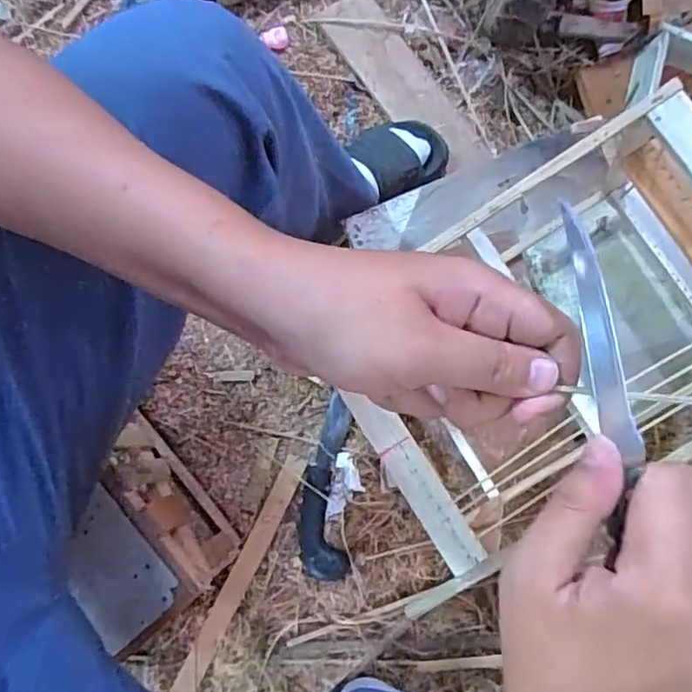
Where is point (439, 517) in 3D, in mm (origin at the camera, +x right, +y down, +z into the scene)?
(67, 121, 428)

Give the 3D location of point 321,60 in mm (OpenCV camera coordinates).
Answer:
(-38, -454, 959)

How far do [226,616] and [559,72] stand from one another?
3.089ft

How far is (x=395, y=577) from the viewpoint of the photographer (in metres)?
0.760

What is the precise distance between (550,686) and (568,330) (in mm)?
134

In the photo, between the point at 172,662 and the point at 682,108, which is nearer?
the point at 682,108

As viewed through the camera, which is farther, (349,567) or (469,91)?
(469,91)

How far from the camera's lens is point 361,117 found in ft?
3.080

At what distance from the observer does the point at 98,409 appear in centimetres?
46.8

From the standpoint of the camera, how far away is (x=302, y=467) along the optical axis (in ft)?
2.665

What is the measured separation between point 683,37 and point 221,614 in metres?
0.983

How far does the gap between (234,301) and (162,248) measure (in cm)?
4.5

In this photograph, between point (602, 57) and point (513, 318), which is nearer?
point (513, 318)

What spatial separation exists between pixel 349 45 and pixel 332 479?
26.52 inches

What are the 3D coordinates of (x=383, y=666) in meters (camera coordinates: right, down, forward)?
(0.048, 0.396, 0.757)

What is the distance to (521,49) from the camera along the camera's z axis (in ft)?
3.100

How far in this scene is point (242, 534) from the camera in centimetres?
81.3

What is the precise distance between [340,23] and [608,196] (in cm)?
58.9

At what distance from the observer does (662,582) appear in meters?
0.203

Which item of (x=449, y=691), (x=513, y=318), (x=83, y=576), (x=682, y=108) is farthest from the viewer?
(x=449, y=691)

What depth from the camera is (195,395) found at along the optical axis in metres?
0.834

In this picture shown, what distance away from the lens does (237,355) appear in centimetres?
85.5

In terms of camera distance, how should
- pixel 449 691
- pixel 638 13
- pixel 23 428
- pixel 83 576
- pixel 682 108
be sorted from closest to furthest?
pixel 682 108, pixel 23 428, pixel 83 576, pixel 449 691, pixel 638 13
